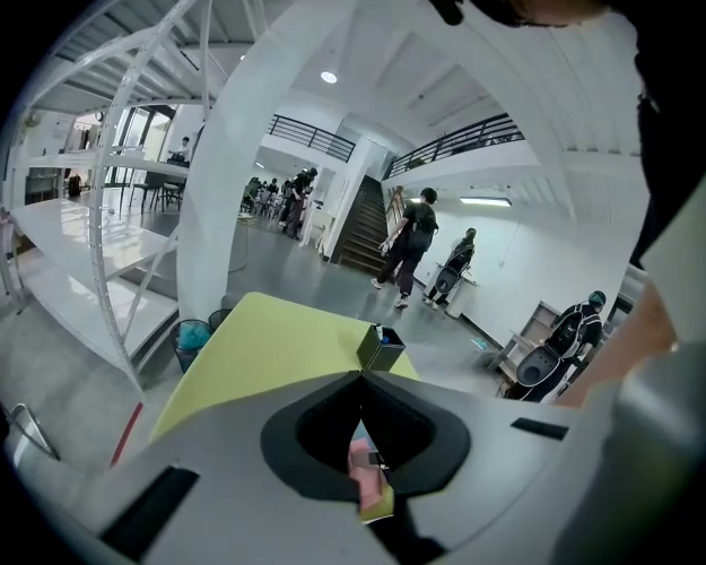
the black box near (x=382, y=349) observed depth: 42.4 cm
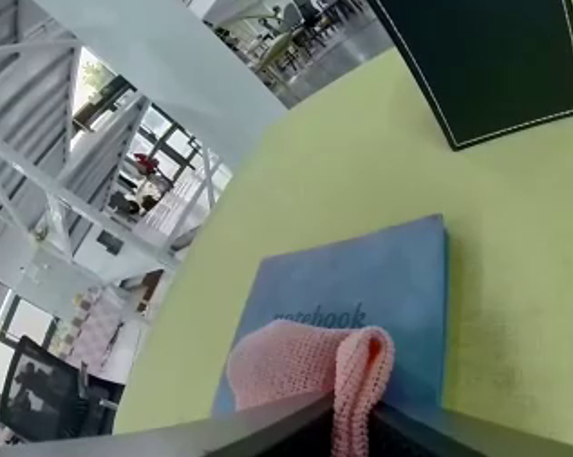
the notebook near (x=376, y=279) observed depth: 12.4 cm
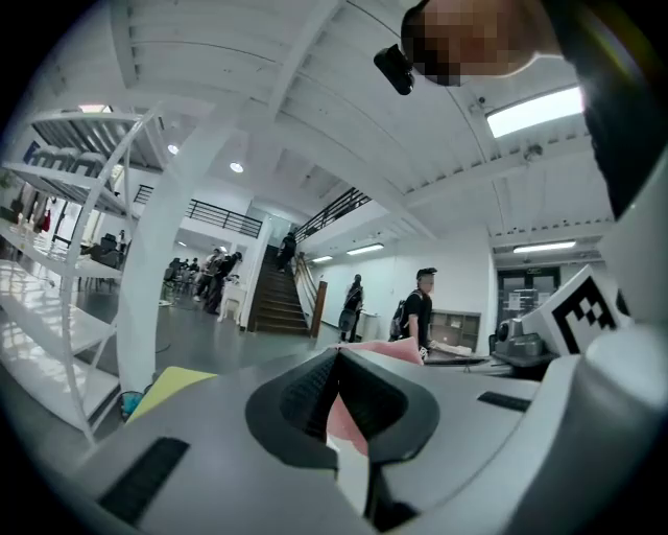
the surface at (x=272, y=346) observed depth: 223.2 cm
